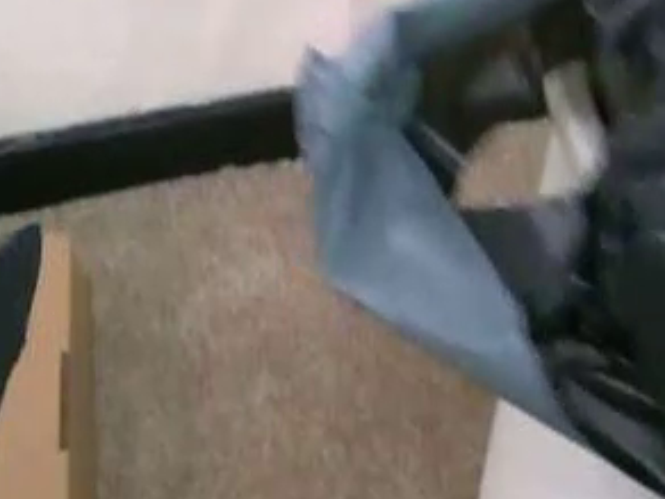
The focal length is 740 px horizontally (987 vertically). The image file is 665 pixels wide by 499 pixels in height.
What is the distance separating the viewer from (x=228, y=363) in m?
0.490

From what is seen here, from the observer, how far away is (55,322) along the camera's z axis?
429mm

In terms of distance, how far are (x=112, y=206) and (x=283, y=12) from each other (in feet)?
0.554

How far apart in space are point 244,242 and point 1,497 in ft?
0.730

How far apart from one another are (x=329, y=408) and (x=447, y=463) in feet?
0.256

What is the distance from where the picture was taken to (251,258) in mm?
532

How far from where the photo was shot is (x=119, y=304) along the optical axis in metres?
0.508

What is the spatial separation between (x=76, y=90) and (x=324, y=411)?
0.782ft

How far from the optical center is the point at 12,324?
10.8cm

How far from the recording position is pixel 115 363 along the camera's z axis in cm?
48.6

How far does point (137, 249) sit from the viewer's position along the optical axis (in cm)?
53.0

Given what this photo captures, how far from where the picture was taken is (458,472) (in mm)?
464

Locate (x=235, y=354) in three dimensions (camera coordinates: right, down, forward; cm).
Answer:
(-6.5, 5.3, 49.4)

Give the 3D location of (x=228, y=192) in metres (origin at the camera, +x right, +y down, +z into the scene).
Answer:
(-0.078, -0.032, 0.559)

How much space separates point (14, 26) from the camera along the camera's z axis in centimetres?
46.2

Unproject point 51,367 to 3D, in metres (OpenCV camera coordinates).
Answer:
(-0.162, 0.052, 0.414)

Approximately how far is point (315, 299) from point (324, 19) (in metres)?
0.148

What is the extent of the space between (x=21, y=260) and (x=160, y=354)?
15.30 inches

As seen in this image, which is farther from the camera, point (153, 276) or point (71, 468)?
point (153, 276)
